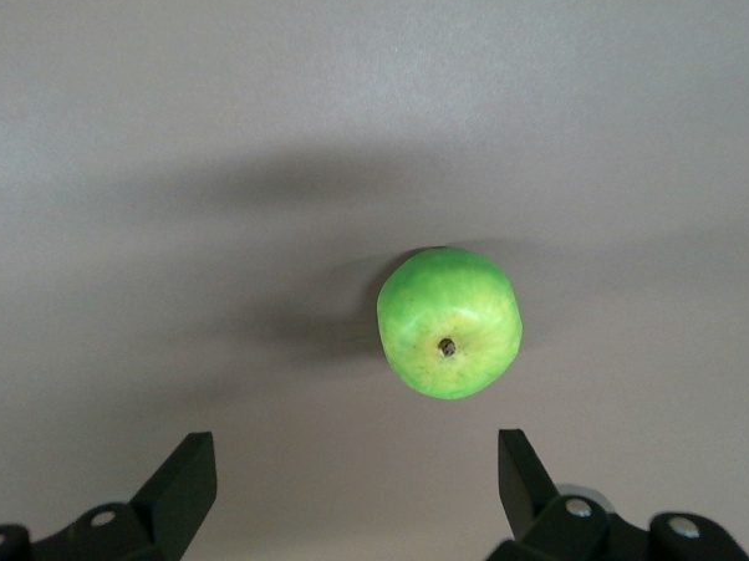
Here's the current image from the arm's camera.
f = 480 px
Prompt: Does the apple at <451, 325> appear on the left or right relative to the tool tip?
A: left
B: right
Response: B: right

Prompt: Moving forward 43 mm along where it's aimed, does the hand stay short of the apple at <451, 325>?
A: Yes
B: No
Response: A: Yes

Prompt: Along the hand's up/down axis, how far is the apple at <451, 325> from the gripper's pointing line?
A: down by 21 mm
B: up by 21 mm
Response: B: up by 21 mm

